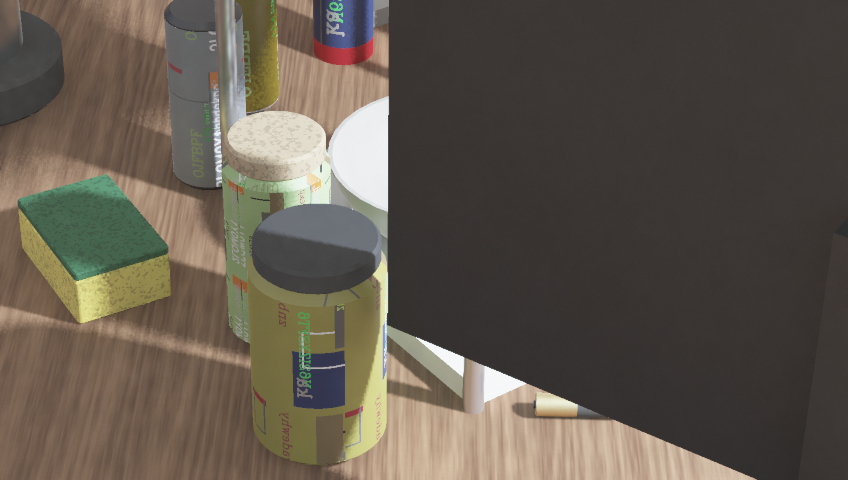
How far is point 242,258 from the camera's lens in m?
1.341

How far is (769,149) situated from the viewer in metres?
1.029

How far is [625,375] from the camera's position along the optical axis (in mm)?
1152

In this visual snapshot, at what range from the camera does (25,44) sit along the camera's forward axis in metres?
1.631

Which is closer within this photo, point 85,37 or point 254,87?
point 254,87

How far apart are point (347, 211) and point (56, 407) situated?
0.227m

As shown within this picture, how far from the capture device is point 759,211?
1050 millimetres

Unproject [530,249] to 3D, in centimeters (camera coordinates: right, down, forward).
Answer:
(5.6, 0.5, 114.8)

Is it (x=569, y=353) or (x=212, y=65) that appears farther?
(x=212, y=65)

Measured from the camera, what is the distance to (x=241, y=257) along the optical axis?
4.400ft

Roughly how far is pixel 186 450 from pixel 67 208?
224 mm

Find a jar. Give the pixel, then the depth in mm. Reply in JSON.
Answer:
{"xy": [318, 333], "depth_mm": 1225}

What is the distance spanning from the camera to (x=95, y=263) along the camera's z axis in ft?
4.548

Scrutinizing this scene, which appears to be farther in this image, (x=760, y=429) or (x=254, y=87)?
(x=254, y=87)

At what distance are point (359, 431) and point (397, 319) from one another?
0.274ft

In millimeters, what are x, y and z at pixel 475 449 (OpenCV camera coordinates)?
(31, 126, 1302)

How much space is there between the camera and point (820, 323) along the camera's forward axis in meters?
1.061

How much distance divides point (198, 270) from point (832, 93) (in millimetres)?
575
